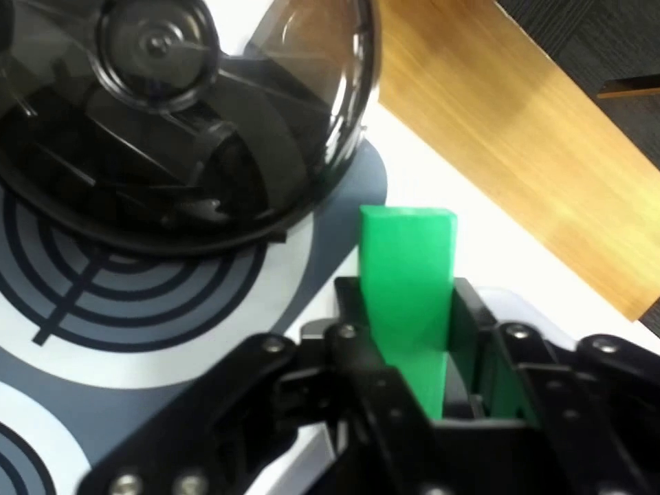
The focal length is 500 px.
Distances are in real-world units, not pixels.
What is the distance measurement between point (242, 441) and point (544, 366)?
0.065 meters

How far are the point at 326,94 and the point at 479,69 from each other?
0.602m

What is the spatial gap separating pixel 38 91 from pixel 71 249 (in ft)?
0.162

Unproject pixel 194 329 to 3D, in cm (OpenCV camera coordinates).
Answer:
(-4.7, 2.8, 17.3)

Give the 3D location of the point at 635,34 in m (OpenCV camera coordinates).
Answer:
(0.631, -0.441, 1.068)

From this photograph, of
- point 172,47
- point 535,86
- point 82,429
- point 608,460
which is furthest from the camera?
point 535,86

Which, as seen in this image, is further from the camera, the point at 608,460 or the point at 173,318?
the point at 173,318

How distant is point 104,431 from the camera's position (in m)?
0.179

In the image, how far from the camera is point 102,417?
17.7 centimetres

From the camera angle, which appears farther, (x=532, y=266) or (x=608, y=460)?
(x=532, y=266)

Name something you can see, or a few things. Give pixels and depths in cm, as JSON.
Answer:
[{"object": "green block", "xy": [409, 251], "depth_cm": 15.7}]

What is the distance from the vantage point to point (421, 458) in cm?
7.7

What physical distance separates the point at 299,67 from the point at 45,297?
0.109 meters

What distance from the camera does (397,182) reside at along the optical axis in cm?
16.7

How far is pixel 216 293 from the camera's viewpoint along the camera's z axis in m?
0.170

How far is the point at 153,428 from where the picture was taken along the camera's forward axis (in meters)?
0.091

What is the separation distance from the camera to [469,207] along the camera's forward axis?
174 mm

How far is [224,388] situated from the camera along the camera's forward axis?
0.103m
